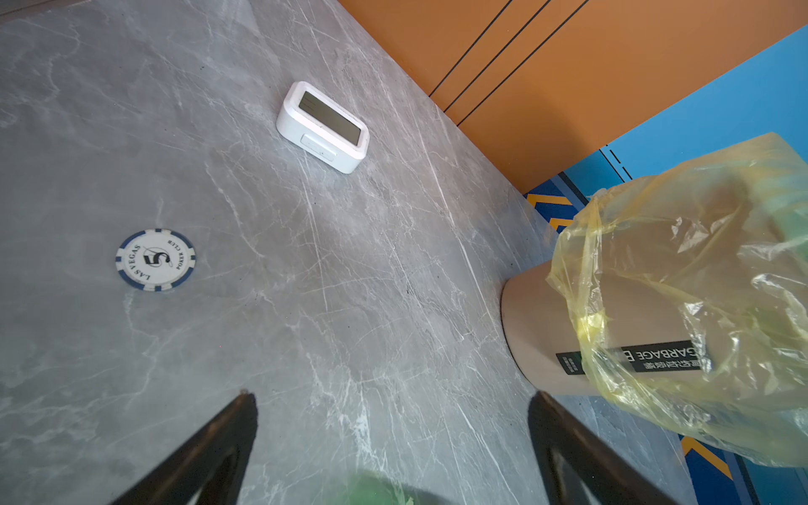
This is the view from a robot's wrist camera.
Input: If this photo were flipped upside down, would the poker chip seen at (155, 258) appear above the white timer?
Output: yes
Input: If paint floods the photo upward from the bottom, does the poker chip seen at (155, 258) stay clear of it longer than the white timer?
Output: no
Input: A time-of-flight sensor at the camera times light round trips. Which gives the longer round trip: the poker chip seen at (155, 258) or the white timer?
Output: the white timer
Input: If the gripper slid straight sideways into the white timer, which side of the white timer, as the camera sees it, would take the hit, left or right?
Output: right
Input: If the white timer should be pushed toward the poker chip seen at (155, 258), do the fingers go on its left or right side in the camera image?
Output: right
